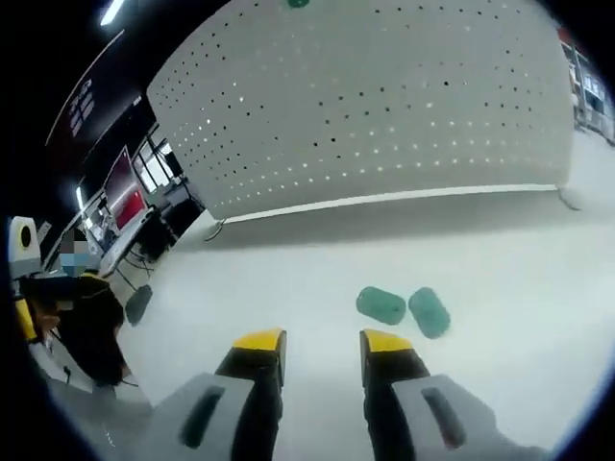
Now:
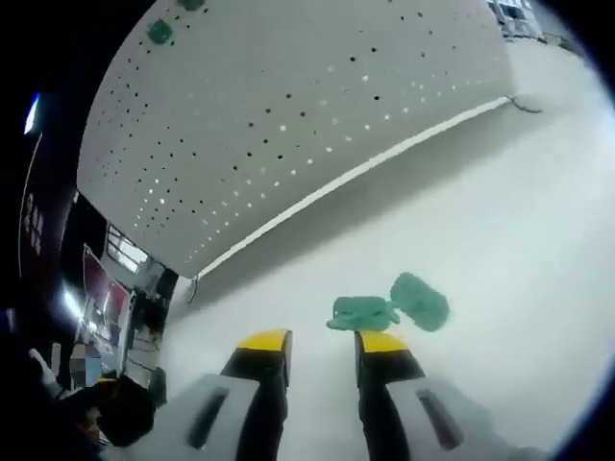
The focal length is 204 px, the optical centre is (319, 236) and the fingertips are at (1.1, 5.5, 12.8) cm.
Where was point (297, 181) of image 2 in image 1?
[344, 182]
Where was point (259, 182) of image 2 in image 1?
[312, 170]
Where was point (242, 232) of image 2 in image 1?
[281, 203]
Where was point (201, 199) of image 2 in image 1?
[256, 161]
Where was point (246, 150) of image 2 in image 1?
[312, 138]
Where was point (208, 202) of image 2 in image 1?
[261, 166]
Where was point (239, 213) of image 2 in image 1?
[284, 187]
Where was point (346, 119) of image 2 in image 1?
[402, 148]
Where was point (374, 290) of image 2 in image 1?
[395, 291]
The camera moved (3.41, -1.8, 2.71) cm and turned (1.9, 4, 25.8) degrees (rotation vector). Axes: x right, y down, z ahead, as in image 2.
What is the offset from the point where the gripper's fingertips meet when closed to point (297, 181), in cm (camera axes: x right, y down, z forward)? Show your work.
In image 1: (344, 182)
Lens distortion: small
Without the rotation = (344, 182) rotated by (-1.9, -4, -25.8) degrees = (306, 187)
Parallax in x = 306 - 297 = 9 px, too small to triangulate
Depth: about 24.5 cm
Right of the camera: about -2.8 cm
Down from the camera: about -6.8 cm
Offset = (right, down, depth) - fingertips = (-2.8, -6.8, 24.5) - (1.1, 5.5, 12.8) = (-3.9, -12.3, 11.7) cm
Would the fingertips close on that exact spot? no
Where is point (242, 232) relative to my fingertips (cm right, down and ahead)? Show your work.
In image 1: (281, 203)
Lens distortion: too large to triangulate
Depth: about 29.7 cm
Right of the camera: about -11.9 cm
Down from the camera: about -0.5 cm
Offset = (right, down, depth) - fingertips = (-11.9, -0.5, 29.7) - (1.1, 5.5, 12.8) = (-13.0, -6.0, 16.9) cm
Would the fingertips close on that exact spot? no
